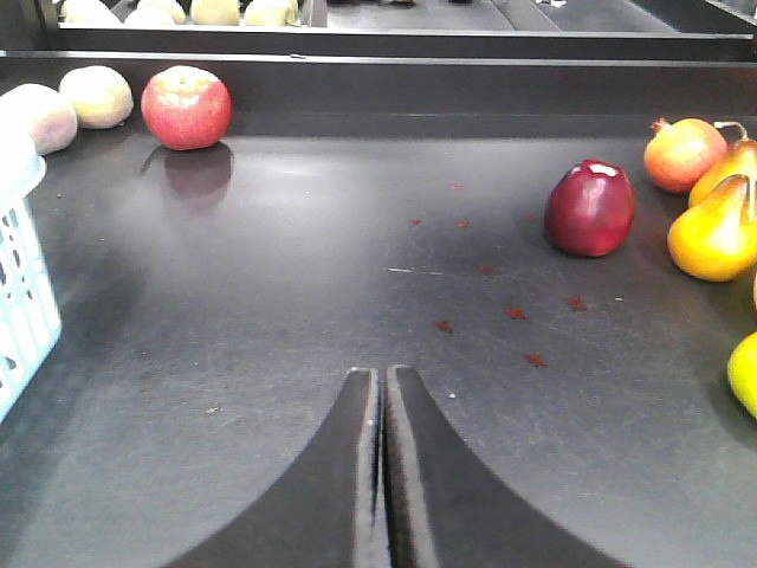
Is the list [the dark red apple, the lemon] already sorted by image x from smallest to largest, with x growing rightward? yes
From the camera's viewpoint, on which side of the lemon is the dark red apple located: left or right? left
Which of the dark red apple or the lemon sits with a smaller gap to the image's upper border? the dark red apple
